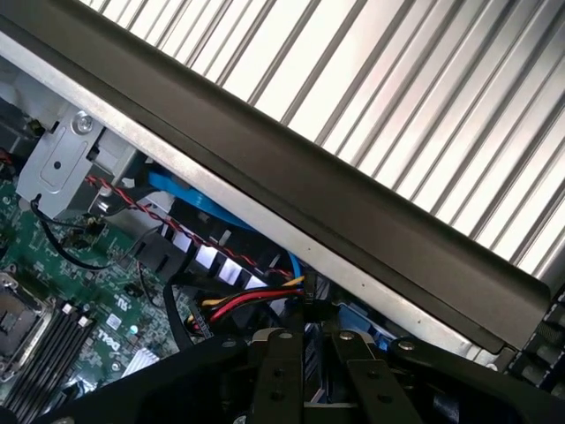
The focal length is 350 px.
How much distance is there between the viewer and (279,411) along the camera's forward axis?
0.069 m

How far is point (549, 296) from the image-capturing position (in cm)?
14.5

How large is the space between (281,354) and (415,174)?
0.903ft

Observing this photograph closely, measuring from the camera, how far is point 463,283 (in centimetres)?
14.5

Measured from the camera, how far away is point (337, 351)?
10.3 cm

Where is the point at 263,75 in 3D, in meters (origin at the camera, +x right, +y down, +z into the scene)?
(-0.019, -0.142, 0.351)

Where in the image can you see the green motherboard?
[53,292]

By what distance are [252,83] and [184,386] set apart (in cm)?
32.0

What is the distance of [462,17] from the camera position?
1.067ft

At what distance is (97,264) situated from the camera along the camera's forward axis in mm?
342

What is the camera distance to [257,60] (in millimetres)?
352

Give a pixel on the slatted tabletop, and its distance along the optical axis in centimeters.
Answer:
(397, 88), 33.3 centimeters

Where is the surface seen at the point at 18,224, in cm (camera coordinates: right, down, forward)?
(-27.5, 0.9, 35.8)

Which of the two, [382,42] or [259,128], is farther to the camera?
[382,42]

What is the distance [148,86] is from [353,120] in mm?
215

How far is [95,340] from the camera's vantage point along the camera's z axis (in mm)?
339

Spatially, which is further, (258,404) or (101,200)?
(101,200)

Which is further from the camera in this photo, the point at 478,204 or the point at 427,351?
the point at 478,204

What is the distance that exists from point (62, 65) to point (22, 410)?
0.349 m
